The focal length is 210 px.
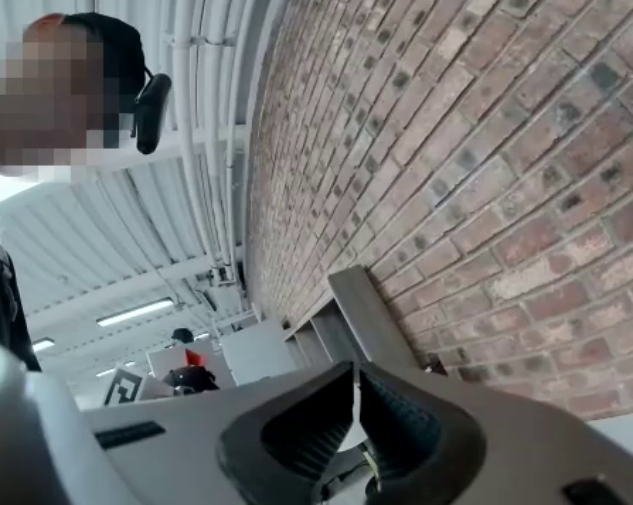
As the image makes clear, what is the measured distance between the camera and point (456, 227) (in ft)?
1.179

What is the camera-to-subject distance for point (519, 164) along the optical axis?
231mm

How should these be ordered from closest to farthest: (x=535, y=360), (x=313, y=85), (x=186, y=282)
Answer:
(x=535, y=360) → (x=313, y=85) → (x=186, y=282)

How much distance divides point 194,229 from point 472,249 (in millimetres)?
2945

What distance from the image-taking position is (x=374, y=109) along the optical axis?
457mm

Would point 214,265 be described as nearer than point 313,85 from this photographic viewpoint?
No

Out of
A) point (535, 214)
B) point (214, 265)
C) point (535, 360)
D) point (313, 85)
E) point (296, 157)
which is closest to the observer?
point (535, 214)

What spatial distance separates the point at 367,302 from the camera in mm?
586

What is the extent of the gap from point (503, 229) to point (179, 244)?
324.2 cm

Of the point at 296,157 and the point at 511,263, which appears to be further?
the point at 296,157

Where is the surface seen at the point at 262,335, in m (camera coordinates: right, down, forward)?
(-0.441, 0.659, 1.648)

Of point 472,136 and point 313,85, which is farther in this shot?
point 313,85

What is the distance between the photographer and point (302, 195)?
36.28 inches

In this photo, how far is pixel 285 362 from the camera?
1521 millimetres

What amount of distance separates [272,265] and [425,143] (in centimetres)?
148.3

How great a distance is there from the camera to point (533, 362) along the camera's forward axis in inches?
9.93

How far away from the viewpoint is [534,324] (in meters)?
0.249

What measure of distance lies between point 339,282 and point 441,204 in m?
0.335

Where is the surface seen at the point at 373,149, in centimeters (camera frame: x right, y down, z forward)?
(13.6, -26.3, 49.9)

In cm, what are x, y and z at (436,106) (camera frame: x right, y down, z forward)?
(21.8, -28.4, 32.4)

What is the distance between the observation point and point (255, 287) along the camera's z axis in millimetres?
2954

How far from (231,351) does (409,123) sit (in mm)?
1716

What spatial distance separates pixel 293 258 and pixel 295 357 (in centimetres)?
62.4
